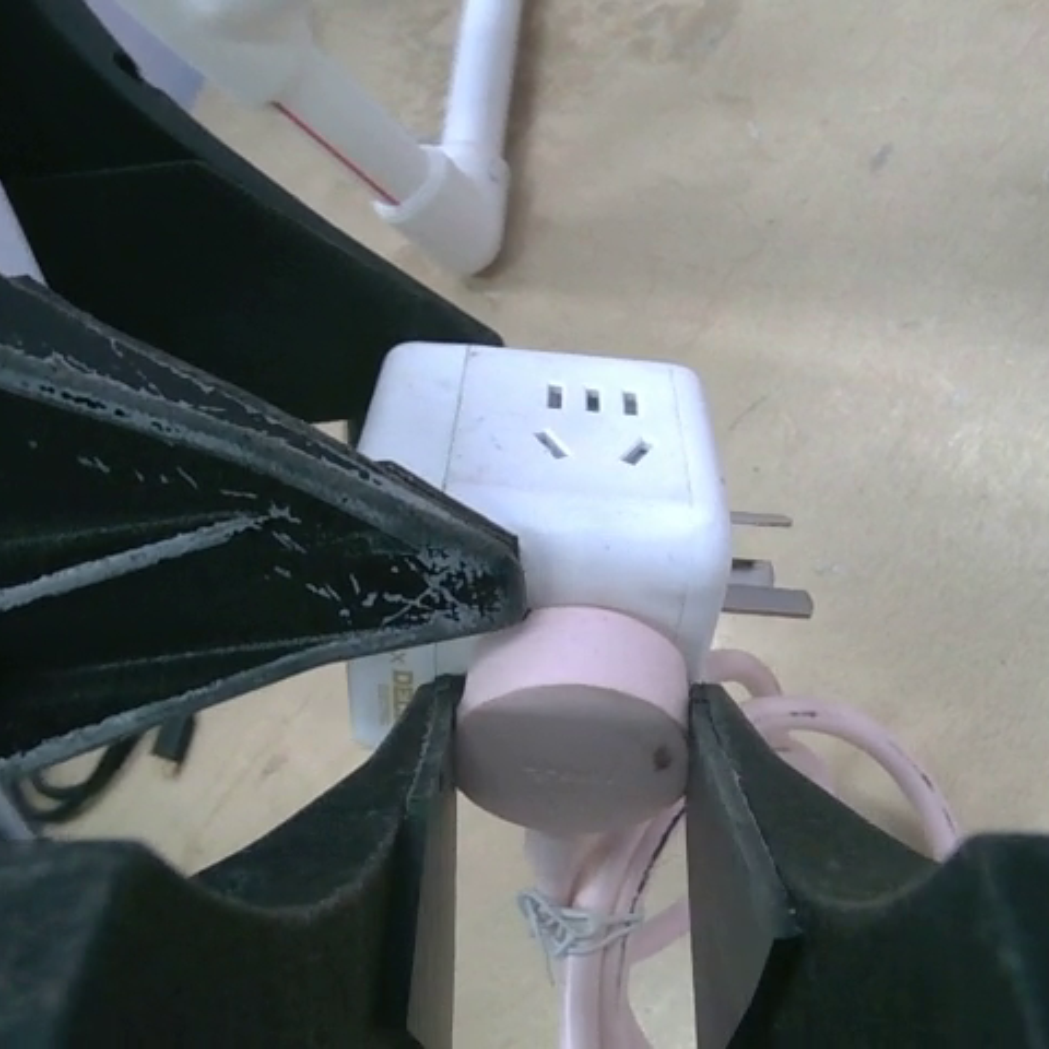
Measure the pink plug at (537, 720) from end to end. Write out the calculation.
True span: about 3.1 cm
Opposite edges: (457, 720), (685, 720)
Span in pixels = 685 - 457 = 228 px
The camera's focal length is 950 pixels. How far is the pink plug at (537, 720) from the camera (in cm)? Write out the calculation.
Distance from the camera = focal length * true span / span in pixels = 950 * 3.1 / 228 = 12.9 cm
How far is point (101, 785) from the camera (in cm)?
40.9
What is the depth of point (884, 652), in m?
0.25
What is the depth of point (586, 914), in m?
0.16
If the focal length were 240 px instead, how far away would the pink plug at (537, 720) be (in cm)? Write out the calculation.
Distance from the camera = focal length * true span / span in pixels = 240 * 3.1 / 228 = 3.3 cm
